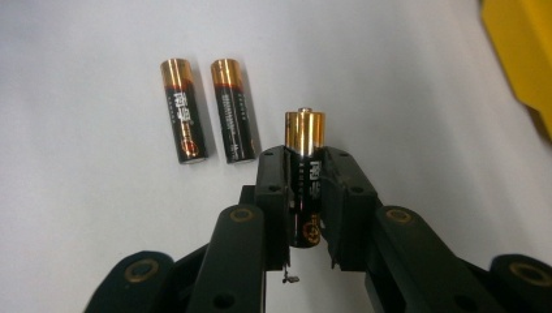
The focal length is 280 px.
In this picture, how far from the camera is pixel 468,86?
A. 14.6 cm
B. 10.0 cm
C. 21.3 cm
A
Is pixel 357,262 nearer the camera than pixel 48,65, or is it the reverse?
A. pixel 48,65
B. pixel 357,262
B
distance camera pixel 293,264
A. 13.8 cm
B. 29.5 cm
A
